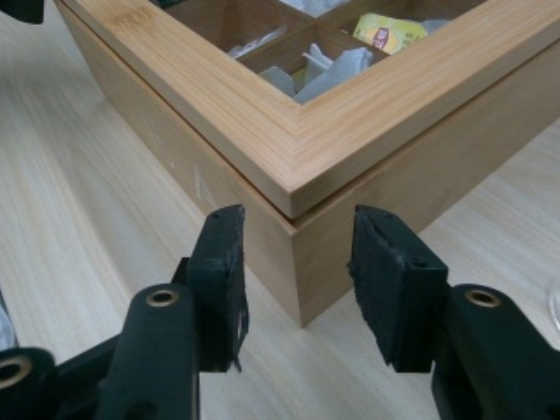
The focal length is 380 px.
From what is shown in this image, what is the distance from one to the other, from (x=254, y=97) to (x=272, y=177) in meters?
0.033

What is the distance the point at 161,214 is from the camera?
20.9 cm

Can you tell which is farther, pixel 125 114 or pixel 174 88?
pixel 125 114

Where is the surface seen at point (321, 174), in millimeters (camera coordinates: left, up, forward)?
(-10, 9, 94)

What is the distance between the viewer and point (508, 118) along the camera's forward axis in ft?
0.537

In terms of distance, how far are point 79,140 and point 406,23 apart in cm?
21.4

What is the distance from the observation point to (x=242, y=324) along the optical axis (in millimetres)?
83

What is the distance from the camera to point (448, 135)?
13.3 cm

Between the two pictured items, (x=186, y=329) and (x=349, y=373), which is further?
(x=349, y=373)

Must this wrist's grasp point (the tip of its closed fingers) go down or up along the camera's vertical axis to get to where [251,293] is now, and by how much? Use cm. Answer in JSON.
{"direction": "down", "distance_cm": 3.2}

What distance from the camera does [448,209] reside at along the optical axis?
7.68 inches

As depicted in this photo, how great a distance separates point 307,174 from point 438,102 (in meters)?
0.048

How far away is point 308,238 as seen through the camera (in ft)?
0.371

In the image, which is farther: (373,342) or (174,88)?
(373,342)

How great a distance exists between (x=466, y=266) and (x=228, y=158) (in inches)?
4.91

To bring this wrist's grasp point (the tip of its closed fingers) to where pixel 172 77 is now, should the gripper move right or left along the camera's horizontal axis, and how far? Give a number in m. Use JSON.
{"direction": "left", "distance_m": 0.040}

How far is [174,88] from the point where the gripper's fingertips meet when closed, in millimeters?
60

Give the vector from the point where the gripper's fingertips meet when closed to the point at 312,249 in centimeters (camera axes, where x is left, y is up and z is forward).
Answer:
(-0.6, -0.6, 0.6)

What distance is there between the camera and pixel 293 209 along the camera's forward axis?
0.313 feet

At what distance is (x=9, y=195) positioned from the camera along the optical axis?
0.229 m

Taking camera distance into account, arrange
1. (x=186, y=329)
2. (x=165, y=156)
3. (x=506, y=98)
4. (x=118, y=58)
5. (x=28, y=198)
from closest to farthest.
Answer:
(x=186, y=329), (x=506, y=98), (x=118, y=58), (x=165, y=156), (x=28, y=198)

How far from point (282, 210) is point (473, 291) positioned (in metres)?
0.048

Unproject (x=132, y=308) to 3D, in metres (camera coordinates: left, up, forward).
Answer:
(0.026, -0.017, 0.065)

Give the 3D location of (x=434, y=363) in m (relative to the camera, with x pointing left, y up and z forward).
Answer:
(-0.030, -0.029, 0.074)

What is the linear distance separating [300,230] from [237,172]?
29 mm

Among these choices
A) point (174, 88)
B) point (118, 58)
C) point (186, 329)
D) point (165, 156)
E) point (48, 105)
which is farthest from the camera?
point (48, 105)

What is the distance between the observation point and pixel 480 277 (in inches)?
6.76
